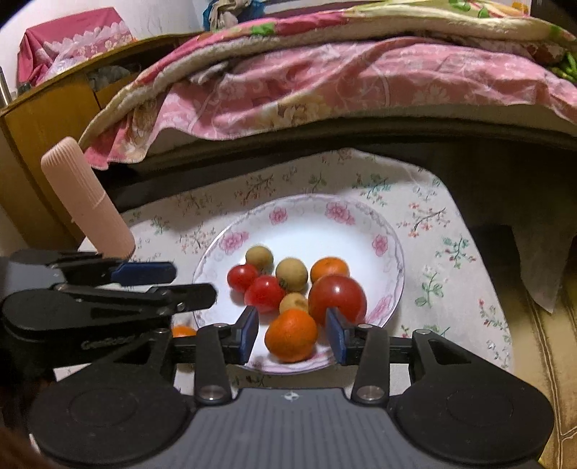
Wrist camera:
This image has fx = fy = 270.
### Give an estimate of the distance between the dimpled matte orange mandarin seen at column 291, row 335 and the surface at column 249, row 170. A rough figure will do.
around 0.26 m

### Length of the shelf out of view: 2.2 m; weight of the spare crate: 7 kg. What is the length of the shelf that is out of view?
2.2 m

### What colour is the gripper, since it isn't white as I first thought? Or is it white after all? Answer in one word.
Black

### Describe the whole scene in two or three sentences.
A round plate with a floral rim holds orange, red and brownish fruits or vegetables on a flower-patterned cloth. A black gripper reaches in from the bottom of the view, and a pale pink cylinder stands tilted at the left. Pink patterned fabric is draped across the back.

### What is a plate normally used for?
Serving or holding food

